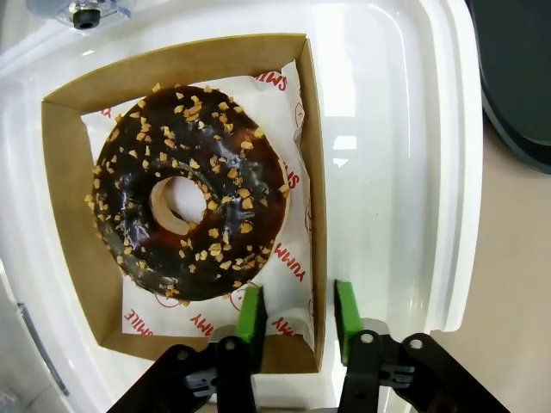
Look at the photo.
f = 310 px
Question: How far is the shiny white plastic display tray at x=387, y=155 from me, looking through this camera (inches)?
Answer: Roughly 5.4 inches from the viewpoint.

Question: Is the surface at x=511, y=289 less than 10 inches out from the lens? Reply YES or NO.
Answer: YES

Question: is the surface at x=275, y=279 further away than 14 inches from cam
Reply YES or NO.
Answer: NO

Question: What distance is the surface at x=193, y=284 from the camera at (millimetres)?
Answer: I'd say 125 millimetres.

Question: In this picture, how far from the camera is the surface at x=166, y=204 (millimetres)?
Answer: 151 millimetres or so.

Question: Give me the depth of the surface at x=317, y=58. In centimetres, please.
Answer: 13.0 centimetres or so.

